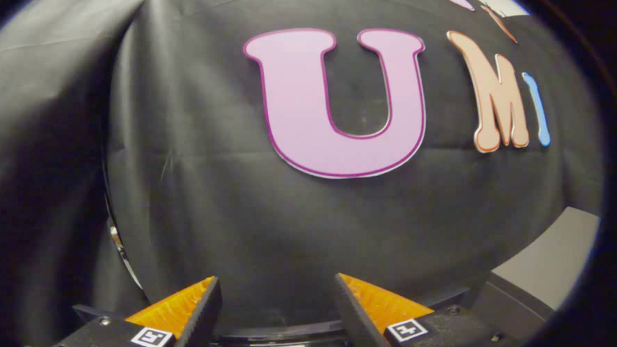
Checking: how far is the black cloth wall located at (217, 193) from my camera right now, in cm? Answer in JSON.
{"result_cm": 30.7}

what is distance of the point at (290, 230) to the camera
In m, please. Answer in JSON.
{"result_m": 0.321}

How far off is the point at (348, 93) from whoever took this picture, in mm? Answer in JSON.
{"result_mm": 312}

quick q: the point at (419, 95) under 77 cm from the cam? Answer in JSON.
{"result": true}

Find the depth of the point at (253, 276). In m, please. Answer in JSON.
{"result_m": 0.318}

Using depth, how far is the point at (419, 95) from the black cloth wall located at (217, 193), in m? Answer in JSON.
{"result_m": 0.360}

